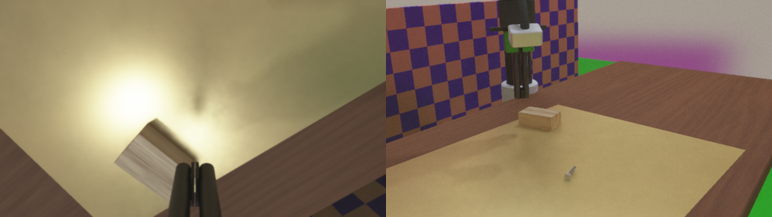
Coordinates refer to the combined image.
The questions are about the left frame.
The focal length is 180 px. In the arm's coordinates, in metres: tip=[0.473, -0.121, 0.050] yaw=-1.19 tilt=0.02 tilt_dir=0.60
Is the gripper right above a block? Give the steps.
Block: at (153, 161)
Where the gripper would land: (195, 135)
Error right in the image ≈ -0.039 m
Error up in the image ≈ -0.014 m
Image right, in the arm's axes = (cos(yaw), sin(yaw)) = (cos(-1.19), sin(-1.19)) = (0.372, -0.928)
Image up, in the arm's axes = (-sin(yaw), cos(yaw)) = (0.928, 0.372)
Move = error right × image right + error up × image up = -0.039 × (0.372, -0.928) + (-0.014) × (0.928, 0.372) = (-0.028, 0.031) m
Target = tip + move = (0.473, -0.121) + (-0.028, 0.031) = (0.445, -0.090) m
Length of the move = √((-0.028)² + 0.031²) = 0.042 m
Lined up (within 0.02 m)? 0.042 ≥ 0.02, so no
